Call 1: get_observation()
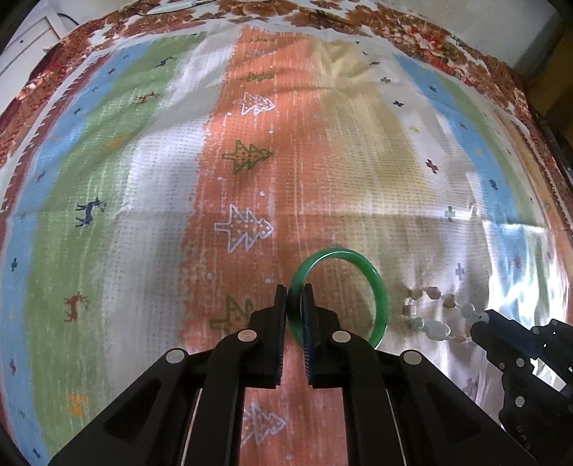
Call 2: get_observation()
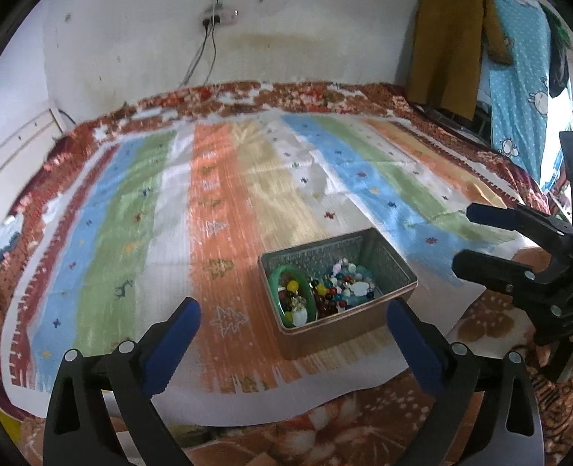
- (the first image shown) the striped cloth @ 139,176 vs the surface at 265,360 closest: the surface at 265,360
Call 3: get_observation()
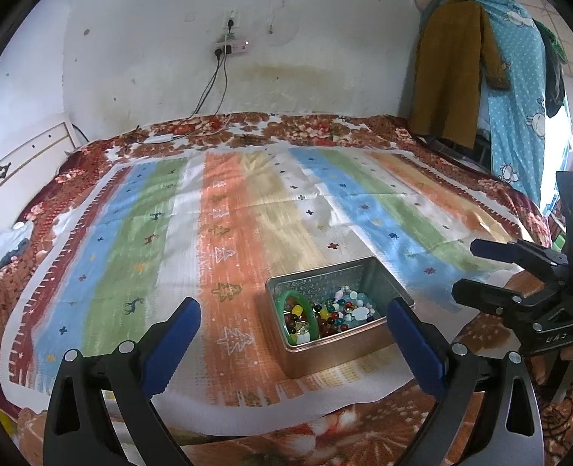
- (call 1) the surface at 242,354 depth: 2.7 inches
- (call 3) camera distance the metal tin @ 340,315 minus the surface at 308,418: 4.2 inches
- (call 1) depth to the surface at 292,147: 7.7 inches
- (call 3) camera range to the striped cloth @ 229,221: 17.9 inches
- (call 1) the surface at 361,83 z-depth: 10.4 inches
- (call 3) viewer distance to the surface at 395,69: 42.8 inches
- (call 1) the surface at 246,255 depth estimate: 6.1 inches
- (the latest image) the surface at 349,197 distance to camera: 22.0 inches
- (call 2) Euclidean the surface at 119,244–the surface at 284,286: 11.2 inches
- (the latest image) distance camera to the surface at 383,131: 44.3 inches
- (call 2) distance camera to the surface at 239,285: 10.9 inches
